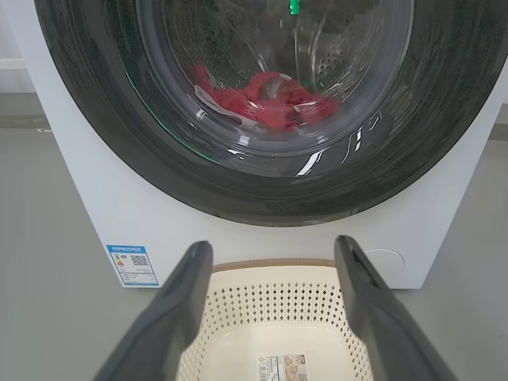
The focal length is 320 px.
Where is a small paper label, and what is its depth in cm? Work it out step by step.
Position in the image: (281, 370)
Edge pixels: (257, 374), (307, 369)
Size in pixels = √((307 - 257)² + (374 - 369)²) = 50 px
Actual size ≈ 7.6 cm
Distance from the camera = focal length × actual size / size in pixels = 320 × 7.6 / 50 = 48.6 cm
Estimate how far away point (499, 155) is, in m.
1.057
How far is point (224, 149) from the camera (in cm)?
40.8
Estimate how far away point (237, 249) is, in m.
0.524
